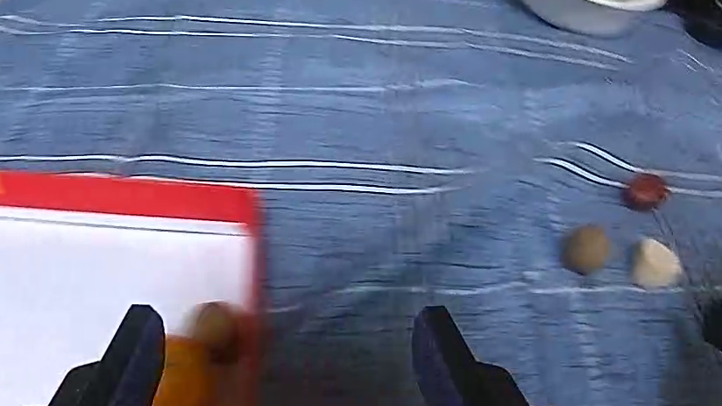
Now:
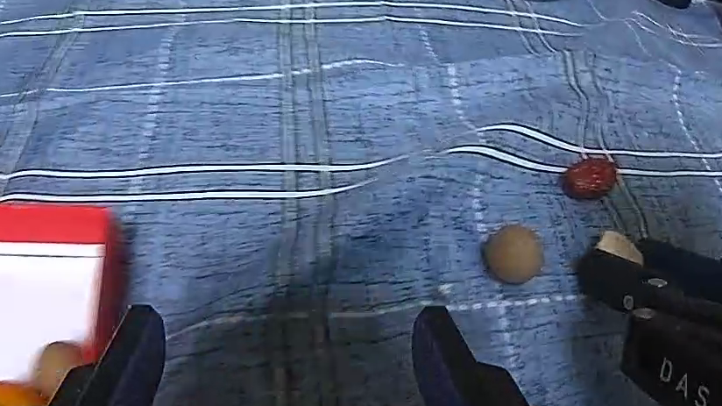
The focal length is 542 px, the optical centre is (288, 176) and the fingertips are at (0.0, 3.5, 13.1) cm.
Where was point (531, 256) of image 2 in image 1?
[599, 252]
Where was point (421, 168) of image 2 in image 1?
[509, 174]
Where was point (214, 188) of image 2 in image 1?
[333, 182]
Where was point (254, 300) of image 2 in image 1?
[377, 274]
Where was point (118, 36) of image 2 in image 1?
[226, 42]
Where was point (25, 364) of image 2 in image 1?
[184, 321]
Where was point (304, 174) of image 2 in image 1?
[411, 174]
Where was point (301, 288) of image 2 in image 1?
[416, 267]
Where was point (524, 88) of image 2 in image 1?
[590, 113]
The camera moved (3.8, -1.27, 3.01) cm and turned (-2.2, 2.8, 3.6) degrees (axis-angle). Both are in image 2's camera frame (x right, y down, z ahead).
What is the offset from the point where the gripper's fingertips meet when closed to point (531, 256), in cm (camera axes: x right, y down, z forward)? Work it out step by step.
Same point in image 1: (599, 252)
Lens distortion: significant, but it mostly cancels in the depth
Corrected for the turn = (599, 252) rotated by (2.2, -2.8, -3.6) degrees = (567, 211)
Disparity in y = 211 − 256 = -45 px
Pixels from centre = 211 − 176 = 35 px
Depth = (focal length × move down − pixels from centre × move ahead) ÷ disparity = (542 × (-1.27) − 35 × 3.01) ÷ (-45) = (-688.34 − 105.35) ÷ (-45) = -793.69 ÷ (-45) = 17.6 cm
Right of the camera ≈ 8.6 cm
Down from the camera ≈ 2.8 cm
From the fingertips = (right, down, depth) − fingertips = (8.6, 2.8, 17.6) − (0.0, 3.5, 13.1) = (8.6, -0.7, 4.5) cm
Is that point where the fingertips would close? no
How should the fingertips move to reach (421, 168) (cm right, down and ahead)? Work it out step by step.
Same point in image 1: (509, 174)
Lens distortion: too large to triangulate
Depth by eye ≈ 20.9 cm
Right of the camera = (x − centre x) × depth ÷ focal length = (421 − 288) × 20.9 ÷ 542 = 5.1 cm
Down from the camera = (y − centre y) × depth ÷ focal length = (168 − 176) × 20.9 ÷ 542 = -0.3 cm
From the fingertips = (right, down, depth) − fingertips = (5.1, -0.3, 20.9) − (0.0, 3.5, 13.1) = (5.1, -3.8, 7.8) cm
Is that point where the fingertips would close? no
